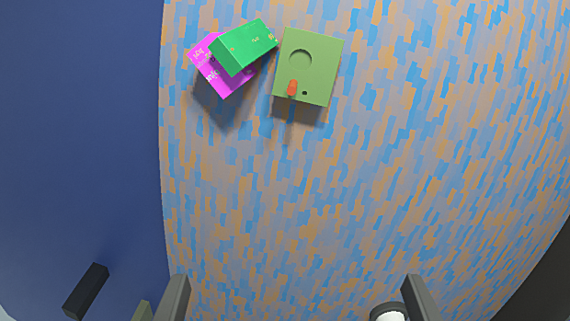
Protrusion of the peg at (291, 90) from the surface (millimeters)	47 mm
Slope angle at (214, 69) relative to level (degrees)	0 degrees
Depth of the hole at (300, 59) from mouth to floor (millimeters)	5 mm
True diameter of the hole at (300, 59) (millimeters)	26 mm
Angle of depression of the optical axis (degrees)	64 degrees
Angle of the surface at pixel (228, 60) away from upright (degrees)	68 degrees
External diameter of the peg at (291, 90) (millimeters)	10 mm
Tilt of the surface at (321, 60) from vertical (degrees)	90 degrees
